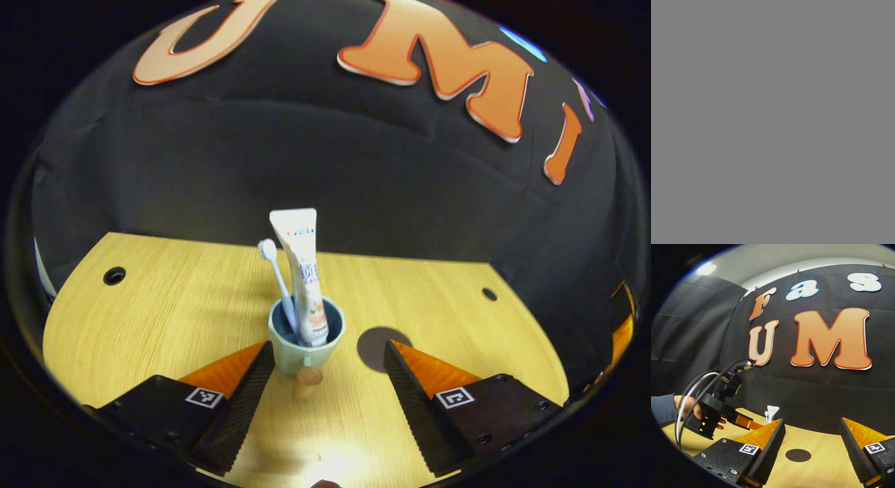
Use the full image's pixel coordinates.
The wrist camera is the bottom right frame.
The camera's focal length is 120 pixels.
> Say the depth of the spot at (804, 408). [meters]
Close to 0.484 m.
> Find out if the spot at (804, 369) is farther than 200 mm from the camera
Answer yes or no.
Yes
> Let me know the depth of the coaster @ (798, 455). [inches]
11.1 in or so.
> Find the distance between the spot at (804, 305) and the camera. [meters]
It's about 0.526 m away.
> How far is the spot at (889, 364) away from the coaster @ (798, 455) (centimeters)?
They're about 50.5 cm apart.
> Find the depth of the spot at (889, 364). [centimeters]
I'd estimate 24.0 cm.
